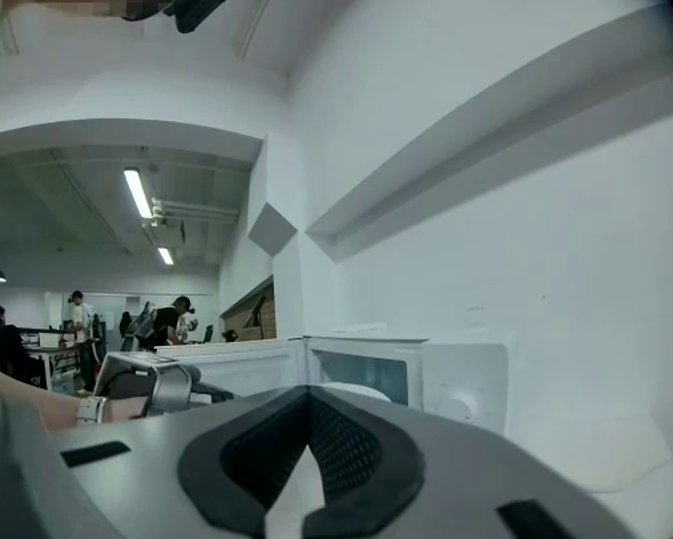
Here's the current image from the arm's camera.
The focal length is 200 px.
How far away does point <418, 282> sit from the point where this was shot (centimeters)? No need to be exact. The camera is 65 cm from point <418, 282>.
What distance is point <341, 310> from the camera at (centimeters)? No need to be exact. It's roughly 95 cm from the lens.
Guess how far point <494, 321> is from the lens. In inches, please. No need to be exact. Approximately 18 in.
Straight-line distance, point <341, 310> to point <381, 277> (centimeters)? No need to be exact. It's about 28 cm.
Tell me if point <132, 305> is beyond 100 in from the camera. yes
